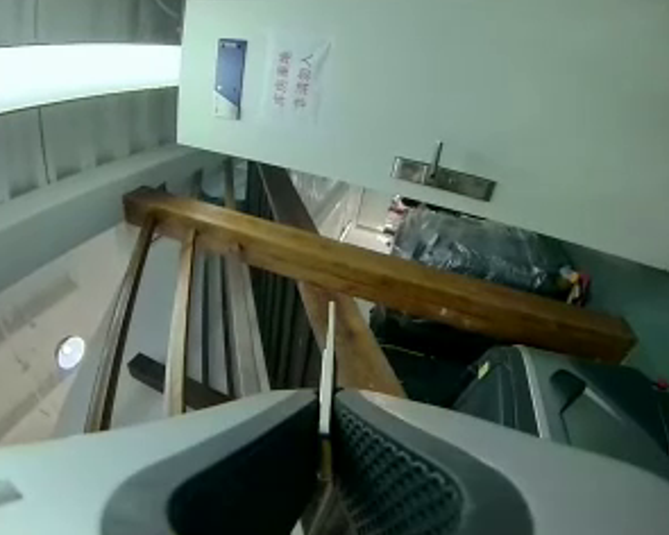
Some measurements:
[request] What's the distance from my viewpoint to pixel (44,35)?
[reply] 37.2 in
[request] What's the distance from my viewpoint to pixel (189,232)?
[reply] 55.6 in
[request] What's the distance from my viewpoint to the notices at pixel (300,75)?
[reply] 40.6 in
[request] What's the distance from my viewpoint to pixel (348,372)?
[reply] 42.5 in
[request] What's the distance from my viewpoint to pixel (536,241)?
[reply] 77.4 in
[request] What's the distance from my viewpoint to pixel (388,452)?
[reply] 3.3 in
